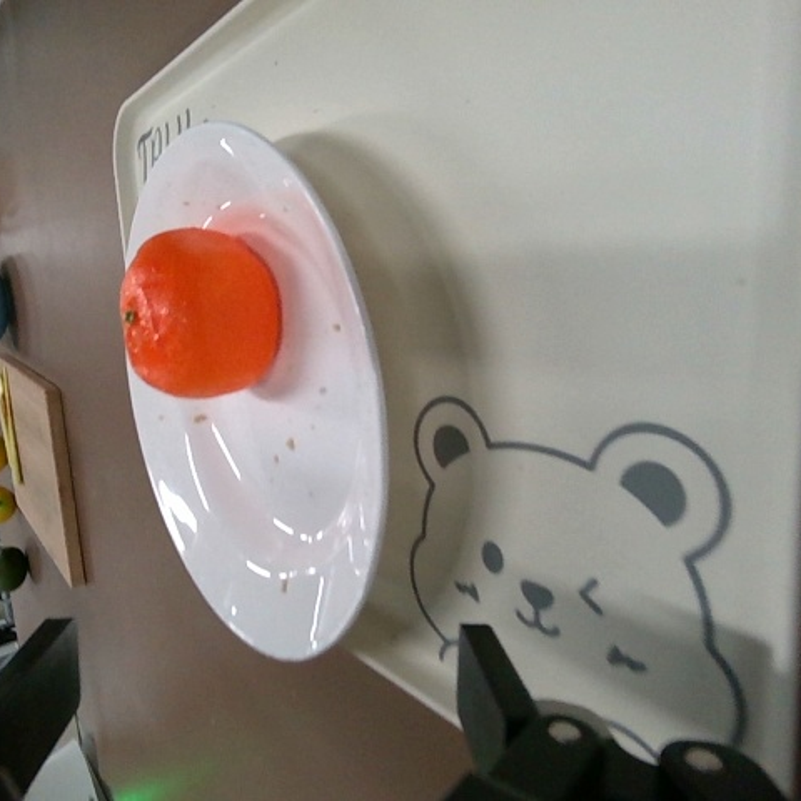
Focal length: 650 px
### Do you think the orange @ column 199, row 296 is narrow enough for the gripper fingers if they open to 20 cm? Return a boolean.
True

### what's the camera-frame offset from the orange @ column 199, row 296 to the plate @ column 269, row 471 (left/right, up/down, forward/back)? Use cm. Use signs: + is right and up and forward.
[+2.3, -7.6, +6.2]

